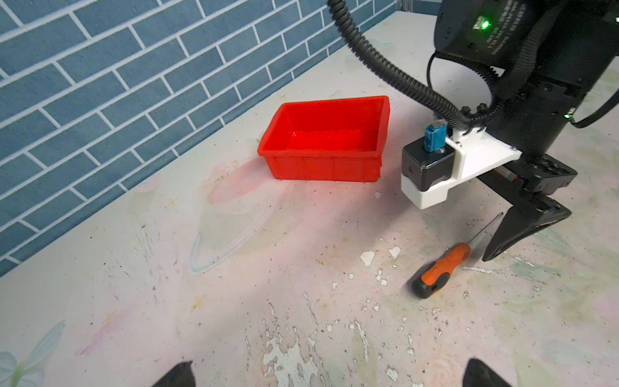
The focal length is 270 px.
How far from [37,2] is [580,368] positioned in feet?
2.507

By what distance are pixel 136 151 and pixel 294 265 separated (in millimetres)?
432

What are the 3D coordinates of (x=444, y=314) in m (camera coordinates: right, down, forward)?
(0.143, 0.120, 0.274)

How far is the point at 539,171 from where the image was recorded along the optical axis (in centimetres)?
20.8

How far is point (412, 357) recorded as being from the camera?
10.20 inches

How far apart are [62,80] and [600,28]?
2.177ft

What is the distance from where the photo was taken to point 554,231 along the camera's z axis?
29.4 centimetres

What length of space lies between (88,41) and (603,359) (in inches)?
29.83

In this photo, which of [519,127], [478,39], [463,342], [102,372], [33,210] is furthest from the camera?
[33,210]

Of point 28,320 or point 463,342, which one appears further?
point 28,320

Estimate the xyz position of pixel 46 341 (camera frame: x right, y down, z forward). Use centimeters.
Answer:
(-36.1, 19.1, 39.6)

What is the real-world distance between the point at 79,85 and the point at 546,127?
25.47 inches

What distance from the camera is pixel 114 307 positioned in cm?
39.9

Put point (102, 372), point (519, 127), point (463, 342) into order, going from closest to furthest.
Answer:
point (519, 127) → point (463, 342) → point (102, 372)

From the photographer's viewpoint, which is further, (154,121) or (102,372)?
(154,121)

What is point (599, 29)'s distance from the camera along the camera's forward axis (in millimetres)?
165

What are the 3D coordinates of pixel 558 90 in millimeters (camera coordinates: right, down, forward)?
(181, -70, 187)

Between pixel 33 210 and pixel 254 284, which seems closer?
pixel 254 284

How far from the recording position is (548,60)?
0.607 ft

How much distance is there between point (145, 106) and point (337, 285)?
0.496m

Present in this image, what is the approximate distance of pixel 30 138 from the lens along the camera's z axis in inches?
19.05

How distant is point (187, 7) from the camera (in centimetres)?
53.0

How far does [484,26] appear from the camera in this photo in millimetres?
170
